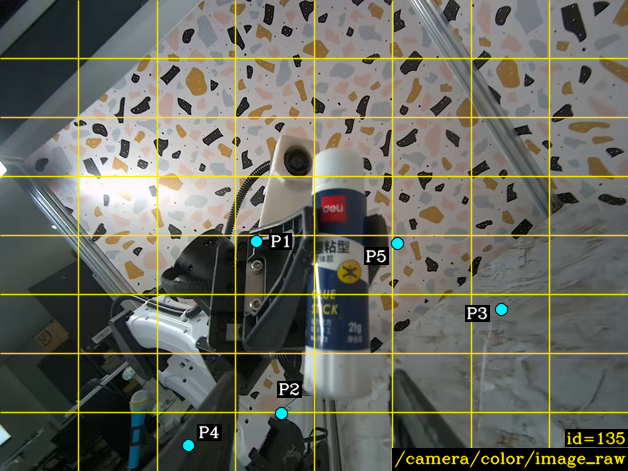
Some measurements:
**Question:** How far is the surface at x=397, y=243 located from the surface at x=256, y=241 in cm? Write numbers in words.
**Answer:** Sixty-three centimetres

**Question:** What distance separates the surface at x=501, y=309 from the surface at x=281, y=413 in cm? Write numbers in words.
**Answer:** Sixty centimetres

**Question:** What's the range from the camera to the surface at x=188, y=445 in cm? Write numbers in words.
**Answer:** Six centimetres

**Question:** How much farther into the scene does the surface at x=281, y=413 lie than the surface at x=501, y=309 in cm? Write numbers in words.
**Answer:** Twenty-two centimetres

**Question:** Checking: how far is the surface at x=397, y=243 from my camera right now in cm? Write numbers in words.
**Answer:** Seventy-two centimetres

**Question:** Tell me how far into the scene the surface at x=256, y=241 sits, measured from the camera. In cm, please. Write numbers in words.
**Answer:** Fifteen centimetres

